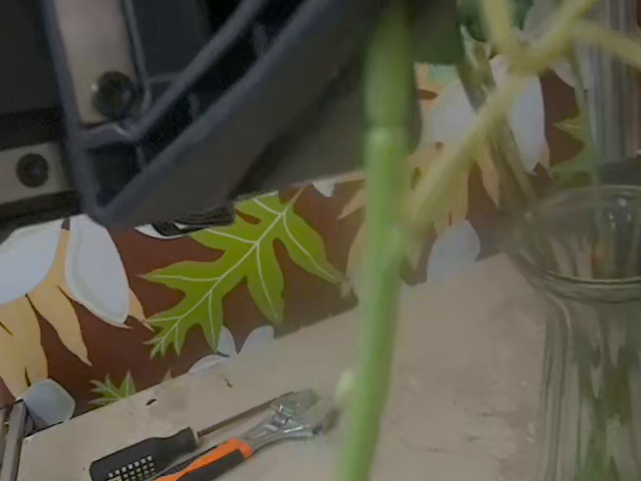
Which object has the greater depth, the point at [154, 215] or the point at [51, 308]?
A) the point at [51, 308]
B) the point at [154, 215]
A
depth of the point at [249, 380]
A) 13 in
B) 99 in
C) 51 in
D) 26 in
D
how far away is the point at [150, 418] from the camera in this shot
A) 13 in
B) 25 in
B
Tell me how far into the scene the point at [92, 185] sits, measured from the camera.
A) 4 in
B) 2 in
A
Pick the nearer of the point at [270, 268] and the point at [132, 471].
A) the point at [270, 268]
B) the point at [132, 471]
B
